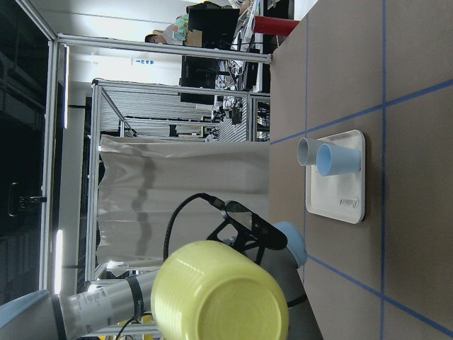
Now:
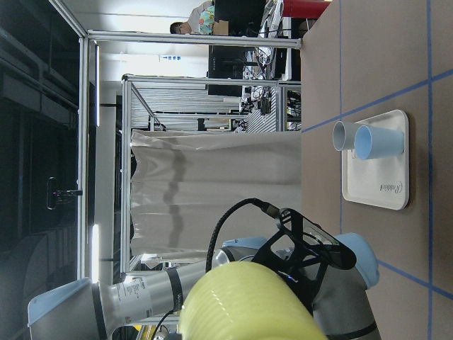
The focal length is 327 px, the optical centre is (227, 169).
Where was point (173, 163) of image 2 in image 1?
[142, 170]
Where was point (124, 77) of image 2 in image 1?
[94, 81]
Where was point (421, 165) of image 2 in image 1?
[375, 183]
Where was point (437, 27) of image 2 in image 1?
[391, 57]
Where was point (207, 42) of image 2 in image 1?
[180, 52]
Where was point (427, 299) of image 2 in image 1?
[379, 308]
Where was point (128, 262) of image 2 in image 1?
[93, 270]
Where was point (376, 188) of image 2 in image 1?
[336, 202]
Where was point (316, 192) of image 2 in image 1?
[282, 203]
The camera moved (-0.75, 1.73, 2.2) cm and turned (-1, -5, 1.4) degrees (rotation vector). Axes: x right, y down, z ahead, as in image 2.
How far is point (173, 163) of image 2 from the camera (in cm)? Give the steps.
Same point in image 1: (142, 170)
Lens distortion: small
Without the rotation = (142, 170) rotated by (1, 5, -1.4) degrees = (172, 166)
Parallax in y = 166 - 163 = 3 px, too small to triangulate
Depth by eye ≈ 197.7 cm
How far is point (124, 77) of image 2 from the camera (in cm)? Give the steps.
Same point in image 1: (94, 81)
Lens distortion: small
Without the rotation = (94, 81) rotated by (1, 5, -1.4) degrees = (124, 81)
Parallax in y = 81 - 77 = 4 px, too small to triangulate
Depth by eye ≈ 200.1 cm
